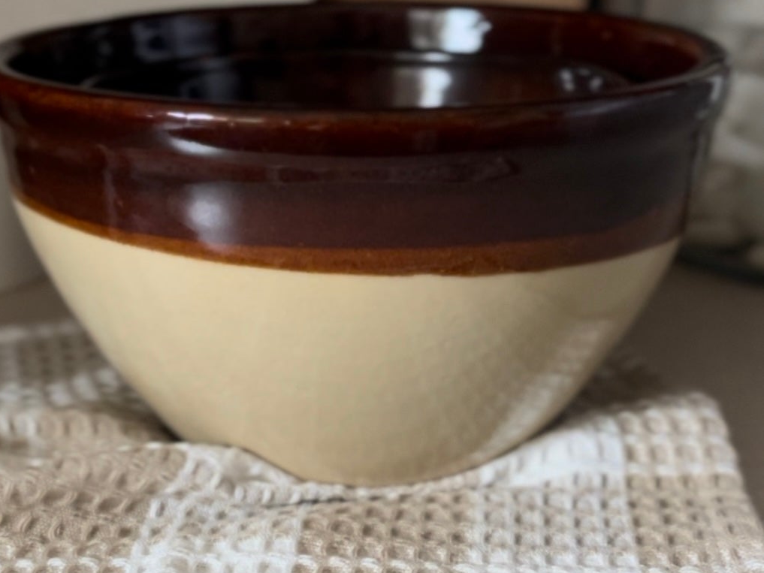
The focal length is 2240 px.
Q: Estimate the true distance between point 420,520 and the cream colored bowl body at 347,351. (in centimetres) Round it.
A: roughly 7 centimetres
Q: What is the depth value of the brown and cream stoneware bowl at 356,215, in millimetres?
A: roughly 727 millimetres
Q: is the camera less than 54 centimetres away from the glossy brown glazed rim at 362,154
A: no
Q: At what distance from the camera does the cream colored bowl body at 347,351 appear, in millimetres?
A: roughly 751 millimetres
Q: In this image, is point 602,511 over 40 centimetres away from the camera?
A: yes
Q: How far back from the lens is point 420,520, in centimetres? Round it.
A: roughly 78 centimetres
